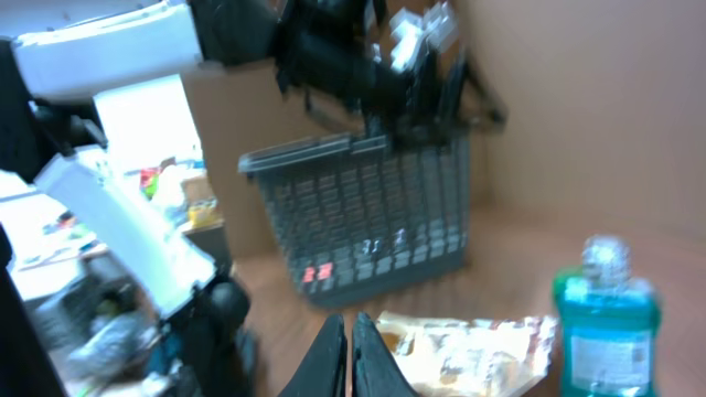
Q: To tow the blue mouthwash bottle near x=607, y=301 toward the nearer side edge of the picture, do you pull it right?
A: Yes.
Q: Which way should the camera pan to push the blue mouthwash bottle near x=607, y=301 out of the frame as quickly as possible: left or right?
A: Left.
